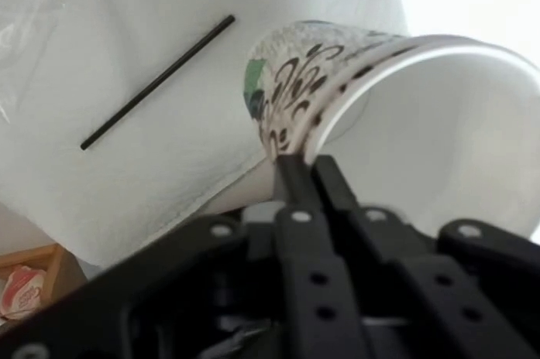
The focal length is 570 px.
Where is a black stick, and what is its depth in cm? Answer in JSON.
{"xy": [221, 26], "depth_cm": 30.6}
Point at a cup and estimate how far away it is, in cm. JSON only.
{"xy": [452, 167], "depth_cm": 21.3}
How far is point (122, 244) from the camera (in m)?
0.386
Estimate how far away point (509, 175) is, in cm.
19.4
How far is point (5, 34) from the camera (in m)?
0.233
